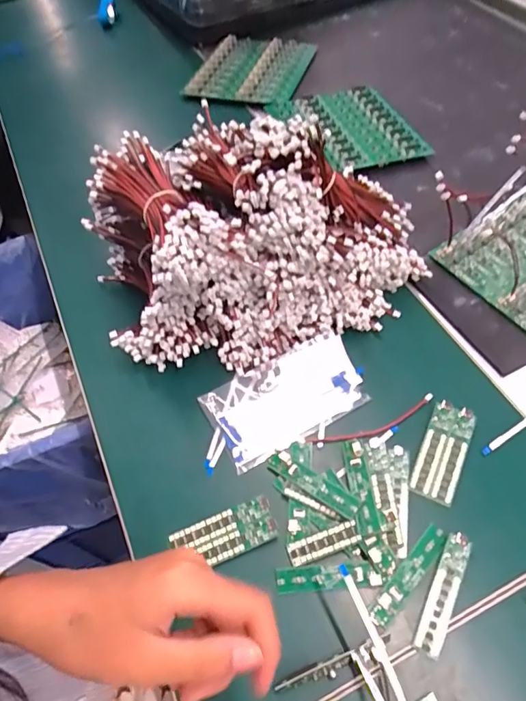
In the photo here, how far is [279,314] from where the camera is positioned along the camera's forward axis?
42.2 cm

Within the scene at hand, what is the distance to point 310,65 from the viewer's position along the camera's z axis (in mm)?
737

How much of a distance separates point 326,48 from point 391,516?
748 mm

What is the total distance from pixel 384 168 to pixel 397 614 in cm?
47.2

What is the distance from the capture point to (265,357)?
1.457 feet

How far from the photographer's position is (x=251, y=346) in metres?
0.449

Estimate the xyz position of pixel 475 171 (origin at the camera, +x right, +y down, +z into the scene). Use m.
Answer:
(0.261, -0.220, 0.578)

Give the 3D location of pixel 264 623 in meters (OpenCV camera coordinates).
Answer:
(0.000, 0.132, 0.228)

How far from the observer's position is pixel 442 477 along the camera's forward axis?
0.383 m

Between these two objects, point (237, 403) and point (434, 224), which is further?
point (434, 224)

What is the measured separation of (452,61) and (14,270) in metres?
0.746

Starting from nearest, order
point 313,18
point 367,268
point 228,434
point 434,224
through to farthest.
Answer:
point 228,434 → point 367,268 → point 434,224 → point 313,18

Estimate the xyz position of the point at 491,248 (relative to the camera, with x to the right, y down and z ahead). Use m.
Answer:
(0.245, -0.110, 0.504)

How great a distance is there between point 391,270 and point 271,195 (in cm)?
15.7

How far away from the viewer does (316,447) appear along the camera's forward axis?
0.405 meters

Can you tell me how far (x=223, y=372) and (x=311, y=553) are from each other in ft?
0.581

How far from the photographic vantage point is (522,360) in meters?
0.440

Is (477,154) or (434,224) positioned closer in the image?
(434,224)

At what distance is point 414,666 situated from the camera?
0.317m

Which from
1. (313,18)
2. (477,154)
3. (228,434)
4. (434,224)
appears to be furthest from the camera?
(313,18)

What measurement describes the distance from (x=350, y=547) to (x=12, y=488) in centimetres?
46.1

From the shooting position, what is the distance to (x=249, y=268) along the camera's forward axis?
39.9 centimetres

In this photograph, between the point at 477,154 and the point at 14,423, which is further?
the point at 14,423
